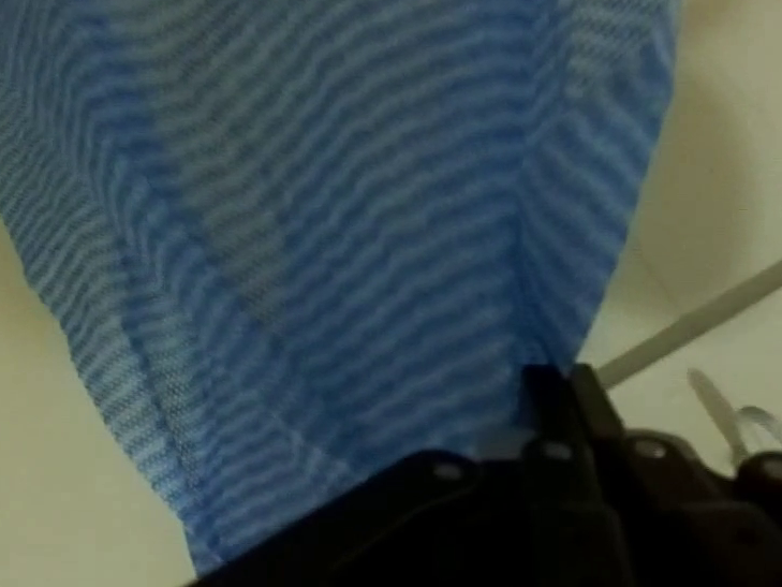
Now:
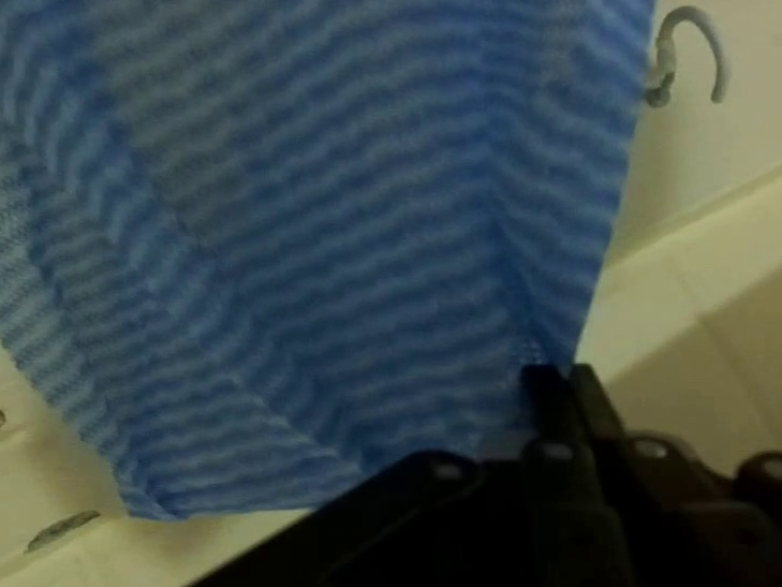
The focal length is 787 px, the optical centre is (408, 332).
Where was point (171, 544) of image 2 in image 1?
out of view
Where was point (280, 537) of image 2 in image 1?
on the gripper
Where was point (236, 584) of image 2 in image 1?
on the gripper
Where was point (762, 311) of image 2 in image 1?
out of view
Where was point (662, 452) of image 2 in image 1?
on the gripper
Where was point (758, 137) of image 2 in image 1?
out of view
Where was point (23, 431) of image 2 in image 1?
out of view
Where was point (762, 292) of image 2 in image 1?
out of view
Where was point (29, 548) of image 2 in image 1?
out of view
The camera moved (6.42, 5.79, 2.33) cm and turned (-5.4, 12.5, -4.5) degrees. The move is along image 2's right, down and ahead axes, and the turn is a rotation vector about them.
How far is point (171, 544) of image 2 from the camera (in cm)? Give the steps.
Match in image 1: out of view, so can't triangulate
Depth ≈ 29.3 cm
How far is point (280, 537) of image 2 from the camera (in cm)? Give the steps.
Match in image 1: it moves with the camera, so can't triangulate
Depth ≈ 10.4 cm
